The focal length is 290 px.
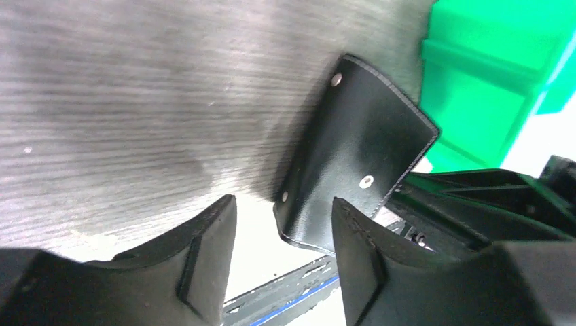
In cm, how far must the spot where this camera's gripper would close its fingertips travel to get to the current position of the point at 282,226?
2.7

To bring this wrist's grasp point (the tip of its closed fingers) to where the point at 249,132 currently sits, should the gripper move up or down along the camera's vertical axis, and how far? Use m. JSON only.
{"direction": "up", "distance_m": 0.035}

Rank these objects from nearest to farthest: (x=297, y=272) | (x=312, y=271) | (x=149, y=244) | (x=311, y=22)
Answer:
(x=149, y=244)
(x=311, y=22)
(x=297, y=272)
(x=312, y=271)

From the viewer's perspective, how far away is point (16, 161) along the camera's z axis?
94 millimetres

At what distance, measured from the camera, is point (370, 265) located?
0.260 feet

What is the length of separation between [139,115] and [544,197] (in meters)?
0.196

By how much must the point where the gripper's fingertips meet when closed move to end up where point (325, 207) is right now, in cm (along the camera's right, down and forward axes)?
(2.3, 0.6, 1.7)

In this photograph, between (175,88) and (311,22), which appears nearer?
(175,88)

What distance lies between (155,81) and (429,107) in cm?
21.7

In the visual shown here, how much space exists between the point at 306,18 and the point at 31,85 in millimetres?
106

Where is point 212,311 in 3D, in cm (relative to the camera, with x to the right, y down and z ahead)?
(-2.6, 5.1, 10.2)

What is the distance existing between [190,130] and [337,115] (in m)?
0.073

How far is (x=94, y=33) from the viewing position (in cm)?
8.9

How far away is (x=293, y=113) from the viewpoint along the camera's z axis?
16.3 cm

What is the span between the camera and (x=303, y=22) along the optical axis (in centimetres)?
13.4

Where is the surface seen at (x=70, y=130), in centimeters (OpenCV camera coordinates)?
(-7.4, -1.2, 9.9)

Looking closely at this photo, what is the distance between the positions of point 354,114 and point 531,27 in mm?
102

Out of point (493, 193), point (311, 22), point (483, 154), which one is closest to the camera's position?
point (311, 22)

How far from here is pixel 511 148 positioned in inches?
7.78

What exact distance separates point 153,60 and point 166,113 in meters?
0.021

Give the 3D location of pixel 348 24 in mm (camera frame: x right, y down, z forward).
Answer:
(32, -73, 153)

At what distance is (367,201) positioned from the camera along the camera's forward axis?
184mm

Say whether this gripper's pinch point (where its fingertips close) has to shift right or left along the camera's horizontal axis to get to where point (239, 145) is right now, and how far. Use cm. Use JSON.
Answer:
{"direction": "left", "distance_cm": 2.2}

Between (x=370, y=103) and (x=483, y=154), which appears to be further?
(x=483, y=154)

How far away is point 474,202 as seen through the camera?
16.1 centimetres

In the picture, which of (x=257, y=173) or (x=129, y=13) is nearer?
(x=129, y=13)

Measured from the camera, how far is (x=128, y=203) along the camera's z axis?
0.422 ft
